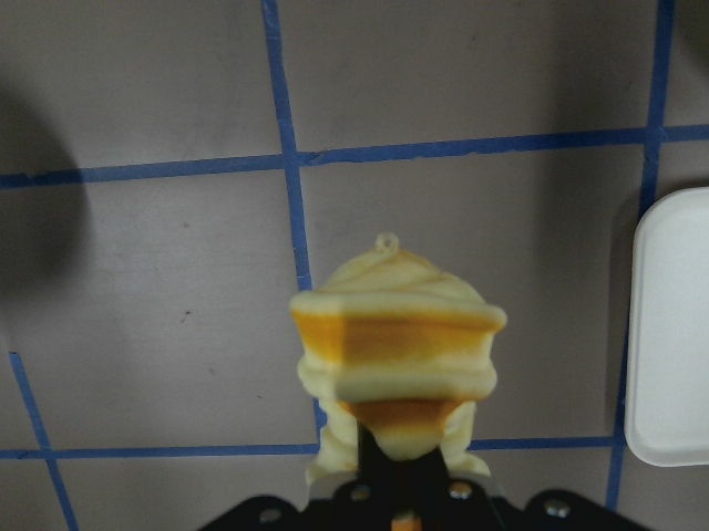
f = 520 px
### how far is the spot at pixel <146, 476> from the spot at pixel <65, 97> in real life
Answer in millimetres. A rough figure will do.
318 mm

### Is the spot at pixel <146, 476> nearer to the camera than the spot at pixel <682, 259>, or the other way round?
The spot at pixel <682, 259>

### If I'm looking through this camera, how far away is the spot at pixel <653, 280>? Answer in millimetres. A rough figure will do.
360 mm

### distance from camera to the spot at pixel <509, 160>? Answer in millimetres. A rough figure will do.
342 mm

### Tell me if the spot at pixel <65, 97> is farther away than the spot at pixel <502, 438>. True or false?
False

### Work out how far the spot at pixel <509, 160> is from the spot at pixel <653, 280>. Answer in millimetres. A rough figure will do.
134 mm

